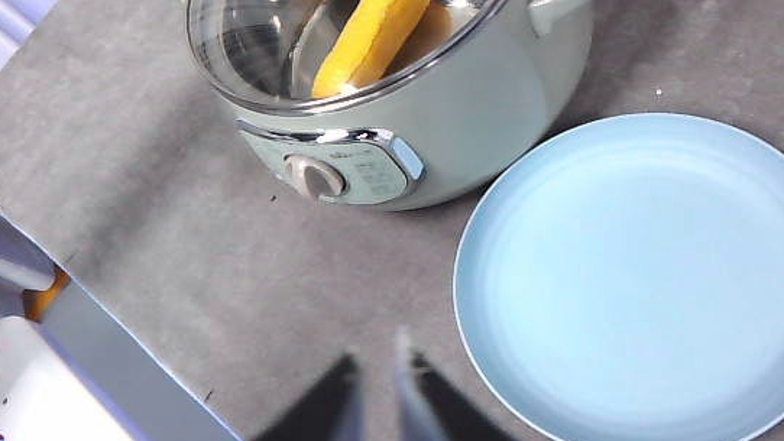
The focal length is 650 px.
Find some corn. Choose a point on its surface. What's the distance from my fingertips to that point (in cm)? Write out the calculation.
Where the fingertips would meet: pixel (382, 365), depth ≈ 13.4 cm
Corn: pixel (375, 23), depth ≈ 43.0 cm
Forward = object depth - fingertip depth = 43.0 - 13.4 = 29.6 cm
Right of the fingertips ≈ -0.5 cm
Down from the fingertips ≈ -16.8 cm
Straight-line distance = √(forward² + right² + down²) = √(29.6² + (-0.5)² + (-16.8)²) = 34.0 cm
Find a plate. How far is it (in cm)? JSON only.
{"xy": [647, 285], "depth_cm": 36.7}
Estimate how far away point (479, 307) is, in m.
0.395
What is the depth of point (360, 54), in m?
0.427
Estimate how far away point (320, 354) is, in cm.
44.1
